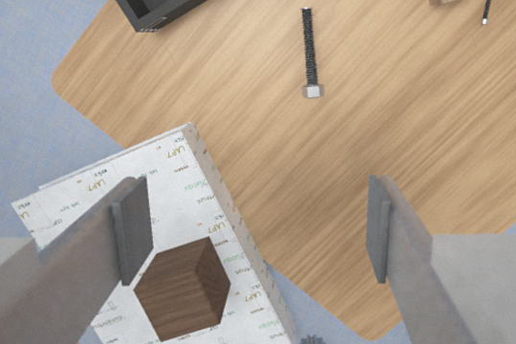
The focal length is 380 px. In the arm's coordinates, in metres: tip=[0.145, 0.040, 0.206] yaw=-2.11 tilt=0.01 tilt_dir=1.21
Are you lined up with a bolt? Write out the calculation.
Bolt: pixel (311, 59)
Going straight down, the gripper lands at: (285, 93)
Error right in the picture ≈ 0.021 m
Error up in the picture ≈ 0.028 m
Picture right, in the arm's axes = (cos(yaw), sin(yaw)) = (cos(-2.11), sin(-2.11)) = (-0.513, -0.858)
Picture up, in the arm's axes = (-sin(yaw), cos(yaw)) = (0.858, -0.513)
Move = error right × picture right + error up × picture up = 0.021 × (-0.513, -0.858) + 0.028 × (0.858, -0.513) = (0.013, -0.032) m
Goal = tip + move = (0.145, 0.040) + (0.013, -0.032) = (0.158, 0.008) m
Distance to move = √(0.013² + (-0.032)²) = 0.035 m
Lined up (within 0.02 m)? 0.035 ≥ 0.02, so no
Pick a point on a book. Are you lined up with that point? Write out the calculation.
Book: pixel (176, 222)
Going straight down, the gripper lands at: (285, 93)
Error right in the picture ≈ -0.088 m
Error up in the picture ≈ -0.099 m
Picture right, in the arm's axes = (cos(yaw), sin(yaw)) = (cos(-2.11), sin(-2.11)) = (-0.513, -0.858)
Picture up, in the arm's axes = (-sin(yaw), cos(yaw)) = (0.858, -0.513)
Move = error right × picture right + error up × picture up = -0.088 × (-0.513, -0.858) + (-0.099) × (0.858, -0.513) = (-0.040, 0.126) m
Goal = tip + move = (0.145, 0.040) + (-0.040, 0.126) = (0.105, 0.166) m
Distance to move = √((-0.040)² + 0.126²) = 0.132 m
Lined up (within 0.02 m)? 0.132 ≥ 0.02, so no
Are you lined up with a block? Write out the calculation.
Block: pixel (183, 290)
Going straight down, the gripper lands at: (285, 93)
Error right in the picture ≈ -0.069 m
Error up in the picture ≈ -0.125 m
Picture right, in the arm's axes = (cos(yaw), sin(yaw)) = (cos(-2.11), sin(-2.11)) = (-0.513, -0.858)
Picture up, in the arm's axes = (-sin(yaw), cos(yaw)) = (0.858, -0.513)
Move = error right × picture right + error up × picture up = -0.069 × (-0.513, -0.858) + (-0.125) × (0.858, -0.513) = (-0.072, 0.123) m
Goal = tip + move = (0.145, 0.040) + (-0.072, 0.123) = (0.073, 0.163) m
Distance to move = √((-0.072)² + 0.123²) = 0.143 m
Lined up (within 0.02 m)? 0.143 ≥ 0.02, so no
